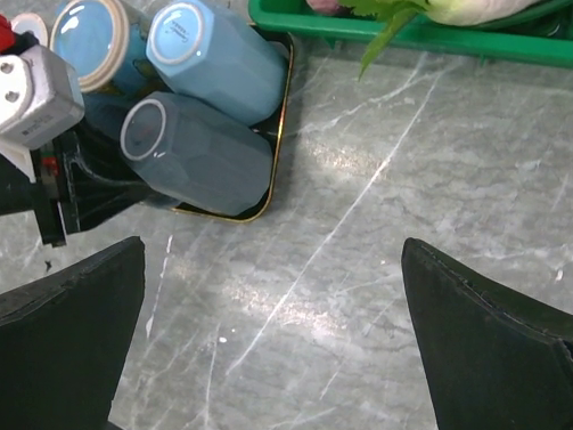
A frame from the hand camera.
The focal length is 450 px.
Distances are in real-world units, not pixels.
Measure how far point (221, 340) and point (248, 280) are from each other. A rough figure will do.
7cm

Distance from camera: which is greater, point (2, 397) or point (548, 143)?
point (548, 143)

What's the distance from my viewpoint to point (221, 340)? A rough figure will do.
44cm

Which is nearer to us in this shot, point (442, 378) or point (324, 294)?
point (442, 378)

